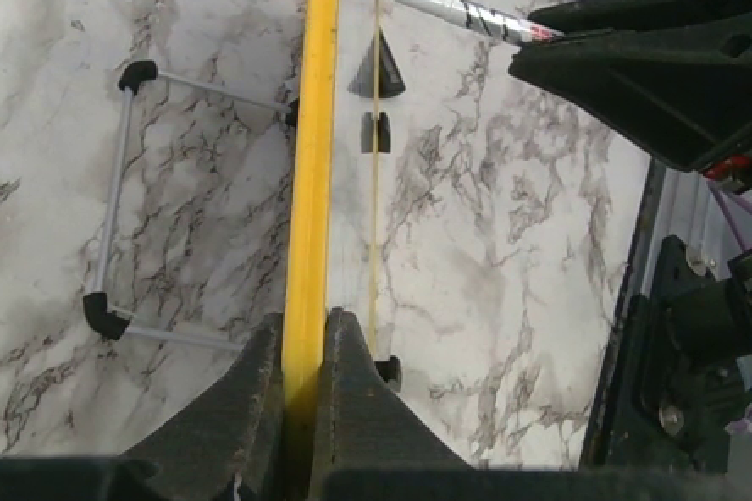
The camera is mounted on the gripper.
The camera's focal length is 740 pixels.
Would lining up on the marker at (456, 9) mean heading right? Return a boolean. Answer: True
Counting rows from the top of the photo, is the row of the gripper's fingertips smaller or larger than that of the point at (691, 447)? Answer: Smaller
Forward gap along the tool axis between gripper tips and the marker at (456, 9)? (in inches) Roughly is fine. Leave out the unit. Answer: 6
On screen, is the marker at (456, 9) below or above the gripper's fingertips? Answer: Above
